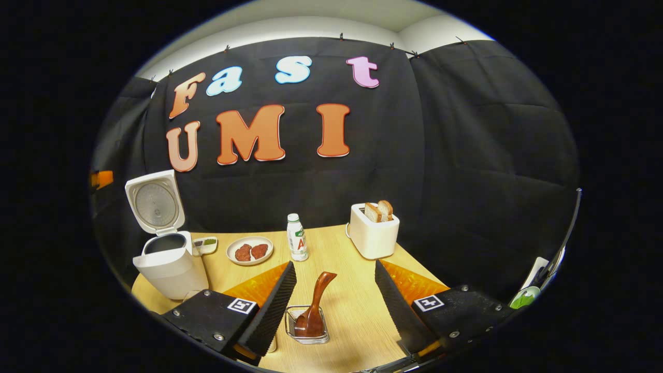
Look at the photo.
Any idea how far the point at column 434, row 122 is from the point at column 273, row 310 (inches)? Roughly 40.3 inches.
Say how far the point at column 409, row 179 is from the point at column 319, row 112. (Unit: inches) Roughly 25.8 inches.
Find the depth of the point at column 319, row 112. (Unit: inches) Roughly 28.9 inches.
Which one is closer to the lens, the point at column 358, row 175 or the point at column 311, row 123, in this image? The point at column 311, row 123.
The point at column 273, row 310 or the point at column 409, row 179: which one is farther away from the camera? The point at column 409, row 179.
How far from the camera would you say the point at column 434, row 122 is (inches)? Roughly 28.4 inches.
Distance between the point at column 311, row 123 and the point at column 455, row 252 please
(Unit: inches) Roughly 41.7 inches.
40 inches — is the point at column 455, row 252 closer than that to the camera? Yes.
